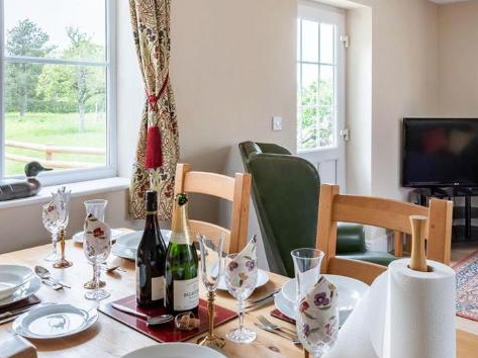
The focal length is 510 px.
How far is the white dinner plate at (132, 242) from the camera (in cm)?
185.4
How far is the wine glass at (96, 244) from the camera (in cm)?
148.8
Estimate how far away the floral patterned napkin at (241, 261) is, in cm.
118.8
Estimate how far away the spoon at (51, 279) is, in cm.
161.1
